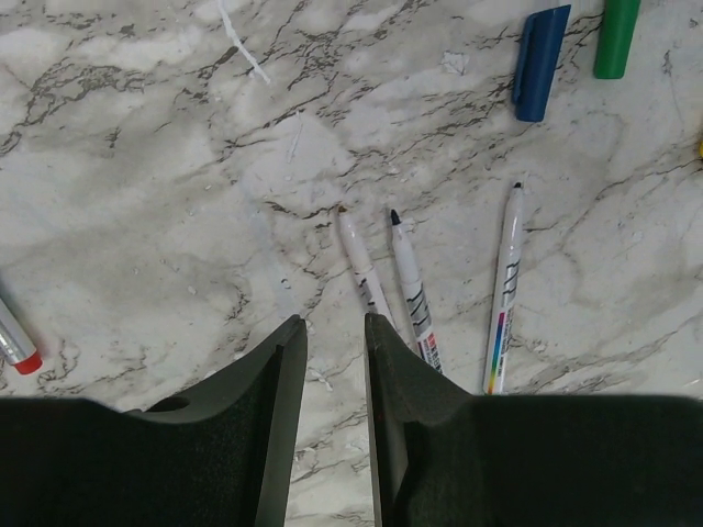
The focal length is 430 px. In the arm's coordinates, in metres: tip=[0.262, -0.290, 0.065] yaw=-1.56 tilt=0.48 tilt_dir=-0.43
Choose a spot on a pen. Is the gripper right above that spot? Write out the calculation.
Pen: at (511, 242)
Going straight down, the gripper lands at: (314, 263)
Gap right in the image ~ 0.092 m
Gap up in the image ~ 0.006 m
Image right, in the arm's axes = (cos(yaw), sin(yaw)) = (cos(-1.56), sin(-1.56)) = (0.011, -1.000)
Image up, in the arm's axes = (-sin(yaw), cos(yaw)) = (1.000, 0.011)
Move = gap right * image right + gap up * image up = 0.092 * (0.011, -1.000) + 0.006 * (1.000, 0.011) = (0.007, -0.092) m
Target = tip + move = (0.262, -0.290) + (0.007, -0.092) = (0.269, -0.382) m
Distance to move = sqrt(0.007**2 + (-0.092)**2) = 0.092 m
Lined up (within 0.02 m)? 0.092 >= 0.02, so no
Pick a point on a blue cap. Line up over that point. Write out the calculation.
Blue cap: at (545, 26)
Going straight down, the gripper lands at: (314, 263)
Gap right in the image ~ 0.089 m
Gap up in the image ~ 0.094 m
Image right, in the arm's axes = (cos(yaw), sin(yaw)) = (cos(-1.56), sin(-1.56)) = (0.011, -1.000)
Image up, in the arm's axes = (-sin(yaw), cos(yaw)) = (1.000, 0.011)
Move = gap right * image right + gap up * image up = 0.089 * (0.011, -1.000) + 0.094 * (1.000, 0.011) = (0.095, -0.088) m
Target = tip + move = (0.262, -0.290) + (0.095, -0.088) = (0.357, -0.378) m
Distance to move = sqrt(0.095**2 + (-0.088)**2) = 0.129 m
Lined up to begin with (within 0.02 m)? 0.129 >= 0.02, so no
